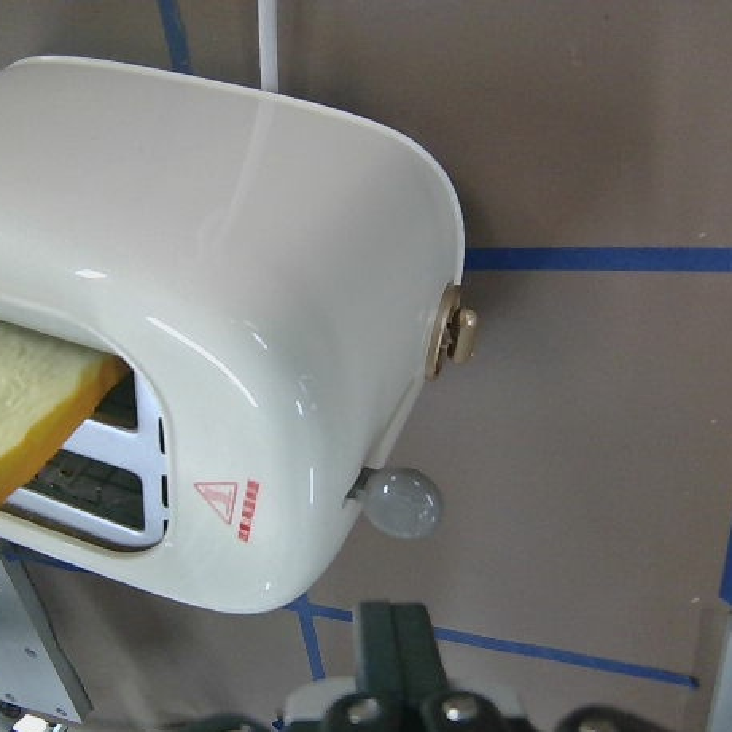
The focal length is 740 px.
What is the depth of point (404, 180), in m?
0.263
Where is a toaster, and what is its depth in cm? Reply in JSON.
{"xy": [256, 245], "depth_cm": 20.6}
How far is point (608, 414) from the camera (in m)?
0.337
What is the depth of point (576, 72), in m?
0.268
